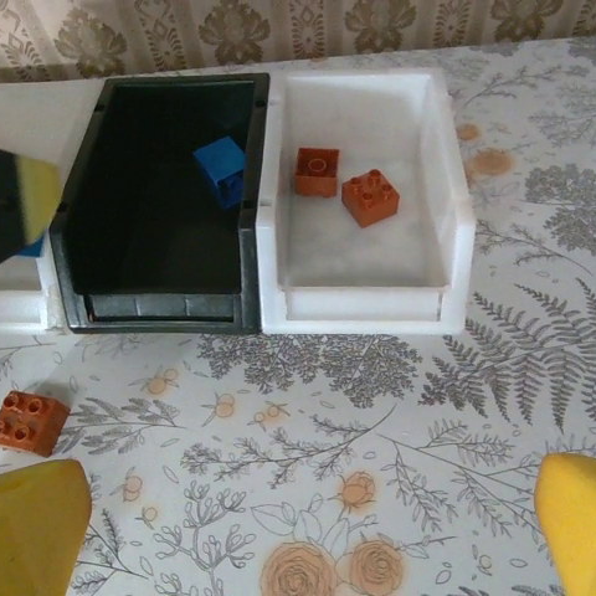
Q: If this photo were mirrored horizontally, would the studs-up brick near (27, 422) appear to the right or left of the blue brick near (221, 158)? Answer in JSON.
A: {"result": "right"}
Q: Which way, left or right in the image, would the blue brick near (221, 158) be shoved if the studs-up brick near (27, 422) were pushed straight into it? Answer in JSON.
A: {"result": "right"}
